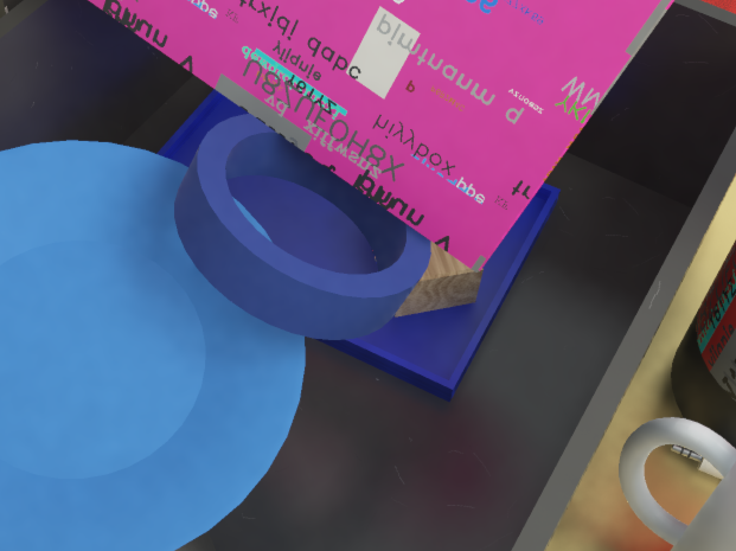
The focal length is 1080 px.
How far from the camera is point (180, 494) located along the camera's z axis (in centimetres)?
38.3

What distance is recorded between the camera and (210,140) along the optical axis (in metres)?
0.41

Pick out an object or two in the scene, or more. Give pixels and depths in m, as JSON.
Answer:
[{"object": "mug", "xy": [728, 524], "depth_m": 0.370}, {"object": "plate", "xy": [71, 366], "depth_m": 0.402}]

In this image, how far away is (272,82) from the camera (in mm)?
418

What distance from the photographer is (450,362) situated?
506mm

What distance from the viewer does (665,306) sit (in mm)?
391

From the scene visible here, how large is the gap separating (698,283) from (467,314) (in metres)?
0.12

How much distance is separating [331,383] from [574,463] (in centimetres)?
17.0

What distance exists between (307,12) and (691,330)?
232 millimetres

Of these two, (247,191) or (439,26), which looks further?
(247,191)

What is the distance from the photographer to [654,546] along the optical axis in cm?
46.5

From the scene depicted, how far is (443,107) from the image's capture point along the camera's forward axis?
392 mm

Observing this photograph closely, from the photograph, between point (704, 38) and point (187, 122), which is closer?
point (704, 38)

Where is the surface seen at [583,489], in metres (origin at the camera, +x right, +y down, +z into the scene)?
(0.095, 0.095, 0.478)

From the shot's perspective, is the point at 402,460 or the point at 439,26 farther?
the point at 402,460

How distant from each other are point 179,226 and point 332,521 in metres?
0.15

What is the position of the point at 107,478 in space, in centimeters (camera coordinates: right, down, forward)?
(-9.3, 7.3, 38.8)

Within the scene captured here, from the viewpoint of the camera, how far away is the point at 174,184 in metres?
0.43
